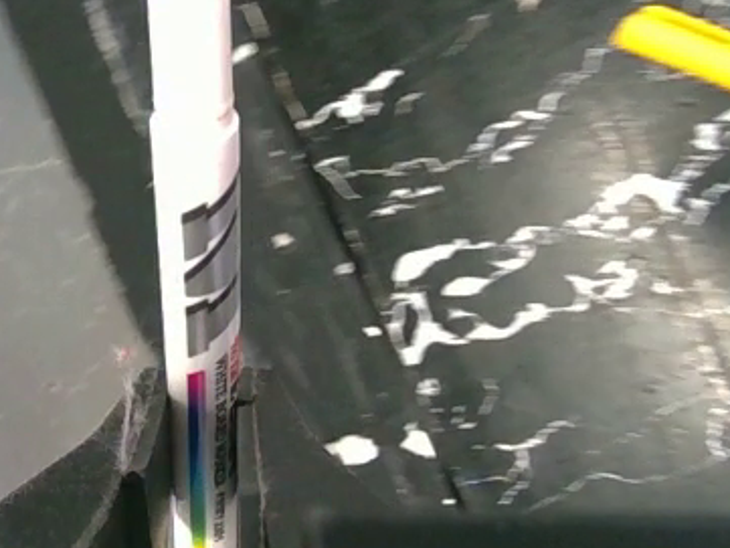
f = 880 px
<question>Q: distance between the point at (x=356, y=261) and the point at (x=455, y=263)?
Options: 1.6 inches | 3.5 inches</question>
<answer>1.6 inches</answer>
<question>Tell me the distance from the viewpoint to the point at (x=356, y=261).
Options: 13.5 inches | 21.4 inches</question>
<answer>13.5 inches</answer>
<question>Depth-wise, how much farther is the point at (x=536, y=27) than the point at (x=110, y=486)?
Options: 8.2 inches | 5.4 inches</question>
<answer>8.2 inches</answer>
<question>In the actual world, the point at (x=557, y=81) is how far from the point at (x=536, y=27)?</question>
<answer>0.7 inches</answer>
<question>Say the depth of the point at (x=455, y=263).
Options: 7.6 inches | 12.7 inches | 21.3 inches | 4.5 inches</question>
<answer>12.7 inches</answer>
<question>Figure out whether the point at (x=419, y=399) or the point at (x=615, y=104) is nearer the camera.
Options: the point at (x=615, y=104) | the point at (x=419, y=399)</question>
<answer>the point at (x=615, y=104)</answer>
